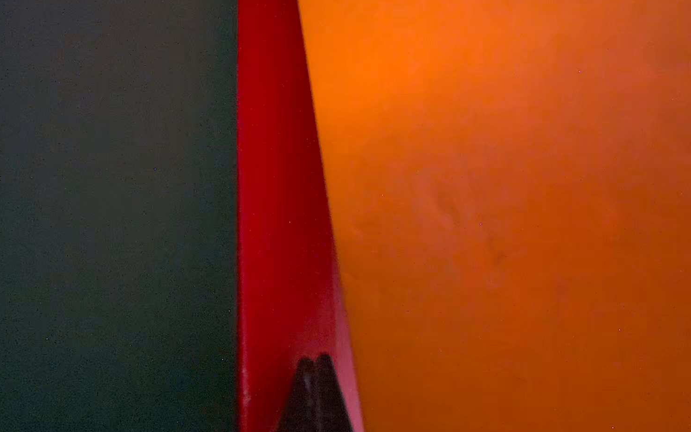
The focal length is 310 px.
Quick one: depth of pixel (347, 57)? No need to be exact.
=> Roughly 0.07 meters
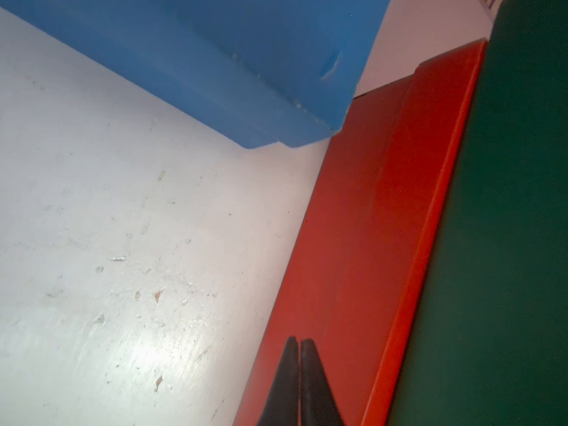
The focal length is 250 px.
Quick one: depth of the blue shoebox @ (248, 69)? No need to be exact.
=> Roughly 0.08 meters
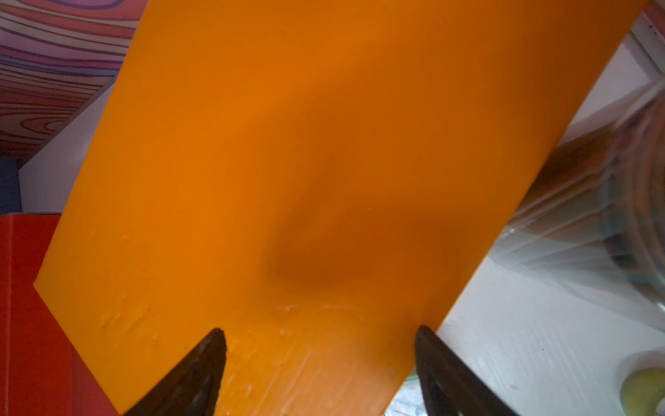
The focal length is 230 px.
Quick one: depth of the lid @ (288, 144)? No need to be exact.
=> Roughly 0.13 meters
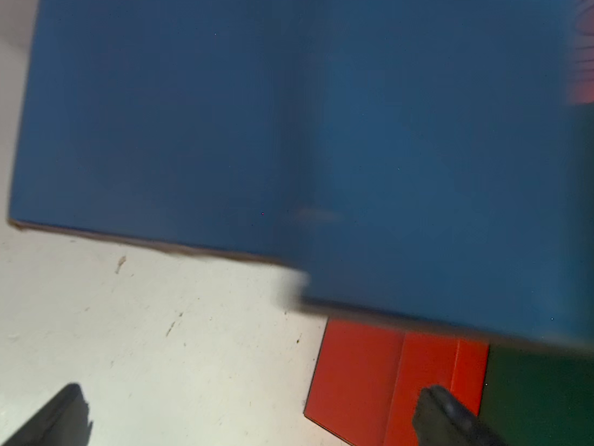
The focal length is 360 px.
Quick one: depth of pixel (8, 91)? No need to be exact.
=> Roughly 0.16 meters
